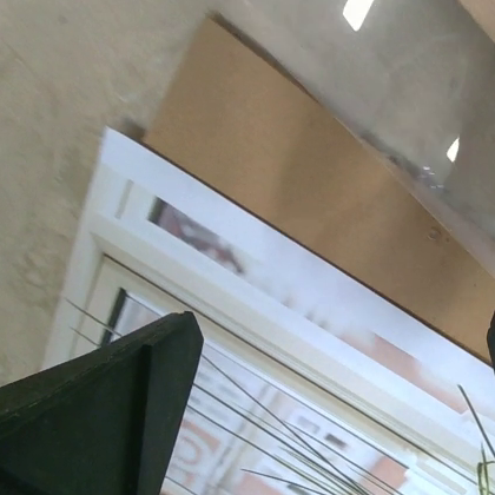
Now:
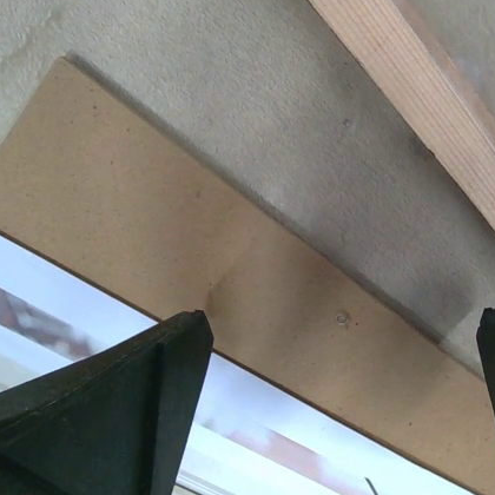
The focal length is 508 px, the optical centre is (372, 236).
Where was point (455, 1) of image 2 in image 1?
out of view
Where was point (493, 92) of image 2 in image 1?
out of view
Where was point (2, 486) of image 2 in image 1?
on the gripper
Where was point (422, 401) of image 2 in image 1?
out of view
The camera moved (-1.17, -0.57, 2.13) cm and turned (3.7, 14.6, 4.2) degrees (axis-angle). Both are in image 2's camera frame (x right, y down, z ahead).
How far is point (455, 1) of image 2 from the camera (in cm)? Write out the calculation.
Match in image 1: out of view, so can't triangulate
Estimated depth ≈ 13.3 cm
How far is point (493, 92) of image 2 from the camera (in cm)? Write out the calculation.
Match in image 1: out of view, so can't triangulate
Estimated depth ≈ 14.1 cm
